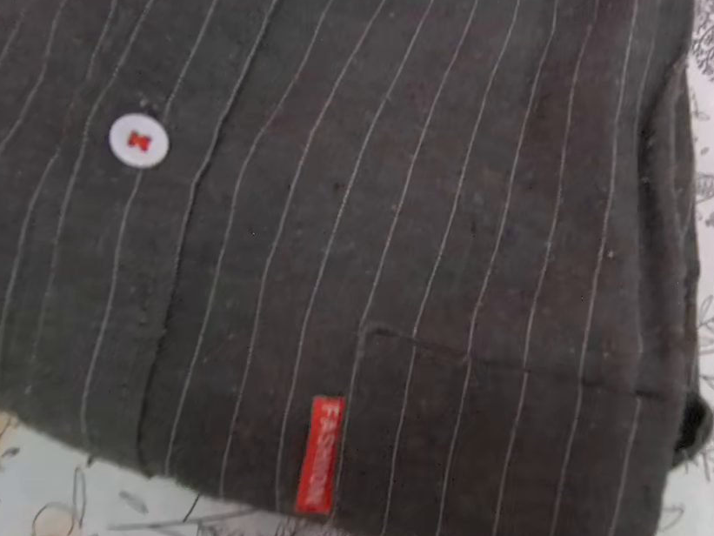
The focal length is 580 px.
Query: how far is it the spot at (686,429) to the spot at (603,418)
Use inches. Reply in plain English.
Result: The estimated distance from the spot at (603,418) to the spot at (686,429) is 0.9 inches.
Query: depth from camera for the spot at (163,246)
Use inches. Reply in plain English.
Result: The spot at (163,246) sits 5.0 inches from the camera.
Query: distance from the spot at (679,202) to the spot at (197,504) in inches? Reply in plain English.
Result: Going straight from the spot at (679,202) to the spot at (197,504) covers 5.3 inches.
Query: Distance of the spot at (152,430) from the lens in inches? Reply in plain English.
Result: The depth at the spot at (152,430) is 4.8 inches.
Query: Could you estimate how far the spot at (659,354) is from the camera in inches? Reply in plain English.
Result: Looking through the camera, the spot at (659,354) is about 4.3 inches away.
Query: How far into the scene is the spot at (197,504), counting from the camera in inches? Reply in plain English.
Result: The estimated depth of the spot at (197,504) from the camera is 5.8 inches.
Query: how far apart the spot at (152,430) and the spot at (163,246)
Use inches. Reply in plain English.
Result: A straight line from the spot at (152,430) to the spot at (163,246) would be 1.4 inches long.
